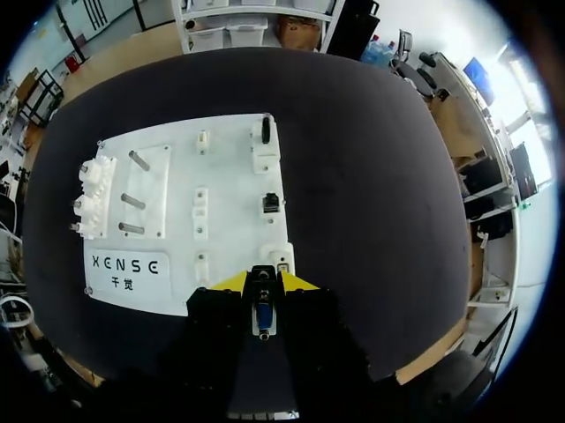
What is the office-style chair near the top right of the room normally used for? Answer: It is normally used for sitting on, for example while working at a desk.
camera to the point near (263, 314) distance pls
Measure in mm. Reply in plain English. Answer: From the lens, the point near (263, 314) is about 92 mm away.
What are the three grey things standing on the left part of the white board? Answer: They are three metal pegs sticking up from the board.
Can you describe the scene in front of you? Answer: I'm looking down at a dark table with rounded corners, with a white board on its left side holding metal pegs and small black and white parts. My dark gripper with yellow parts reaches in from the bottom edge. Around the table is a room with shelves, storage boxes and a bright window on the right.
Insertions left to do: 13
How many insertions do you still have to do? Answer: I still have 13 insertions to do.
